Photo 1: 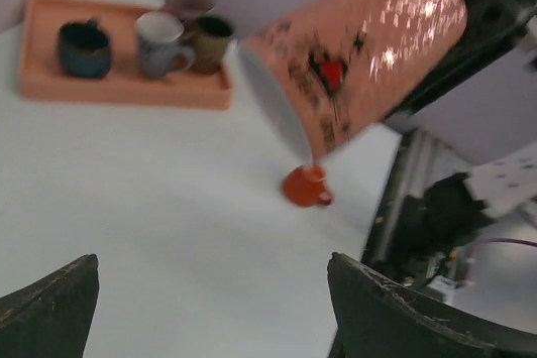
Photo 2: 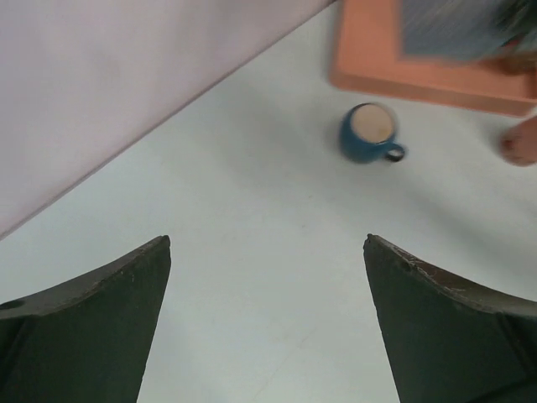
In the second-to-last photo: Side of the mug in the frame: left.
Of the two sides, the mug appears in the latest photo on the right.
